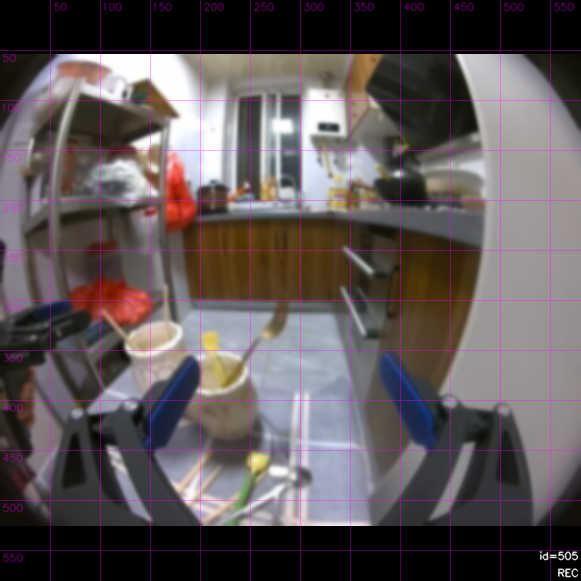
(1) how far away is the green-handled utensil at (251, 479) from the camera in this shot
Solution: 18.3 cm or so.
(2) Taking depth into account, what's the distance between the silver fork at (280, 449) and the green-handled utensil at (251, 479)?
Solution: Estimated: 5.9 cm.
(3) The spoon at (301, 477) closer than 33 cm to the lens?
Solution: Yes
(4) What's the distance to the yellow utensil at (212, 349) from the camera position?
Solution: I'd say 26.7 cm.
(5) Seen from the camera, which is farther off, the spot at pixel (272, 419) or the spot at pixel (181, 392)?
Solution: The spot at pixel (272, 419) is farther.
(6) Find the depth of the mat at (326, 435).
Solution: The camera is 25.2 cm from the mat at (326, 435).
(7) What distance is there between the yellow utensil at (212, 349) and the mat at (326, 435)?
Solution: I'd say 18.8 cm.
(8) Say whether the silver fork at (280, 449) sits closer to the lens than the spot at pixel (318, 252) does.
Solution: Yes
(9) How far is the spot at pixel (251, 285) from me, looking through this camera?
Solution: I'd say 172.1 cm.
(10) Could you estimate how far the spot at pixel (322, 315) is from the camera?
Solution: Estimated at 173.9 cm.
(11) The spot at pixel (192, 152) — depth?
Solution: Somewhere near 154.7 cm.
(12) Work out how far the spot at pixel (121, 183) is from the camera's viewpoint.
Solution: About 48.6 cm from the camera.
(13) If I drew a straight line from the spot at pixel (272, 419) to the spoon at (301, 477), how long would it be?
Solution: They're about 10.0 cm apart.
